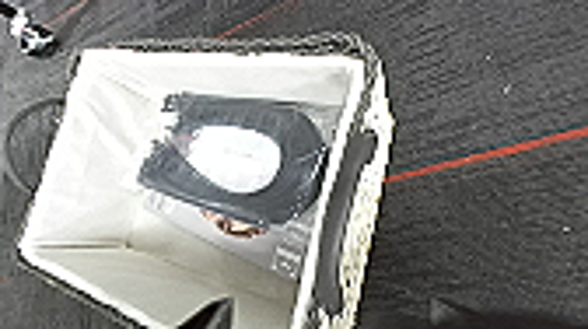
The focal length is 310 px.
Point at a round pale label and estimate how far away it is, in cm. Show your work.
Position in the image: (236, 155)
Opposite edges: (221, 183), (248, 129)
Size in the image = sqrt((248 - 221)^2 + (183 - 129)^2) = 60 px
Actual size ≈ 7.4 cm
Depth = focal length * actual size / size in the image = 310 * 7.4 / 60 = 38.2 cm
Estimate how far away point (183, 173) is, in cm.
39.5
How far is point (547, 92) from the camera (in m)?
0.327
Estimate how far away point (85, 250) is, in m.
0.412
